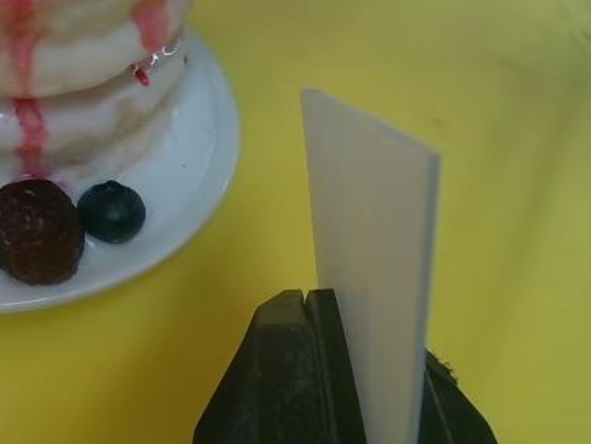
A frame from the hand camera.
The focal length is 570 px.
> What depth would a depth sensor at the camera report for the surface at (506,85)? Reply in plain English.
Roughly 0.238 m.
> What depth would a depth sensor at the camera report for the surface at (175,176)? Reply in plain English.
Roughly 0.128 m.
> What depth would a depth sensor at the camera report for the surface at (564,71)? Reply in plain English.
Roughly 0.264 m.
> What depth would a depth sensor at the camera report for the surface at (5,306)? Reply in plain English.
Roughly 0.096 m.
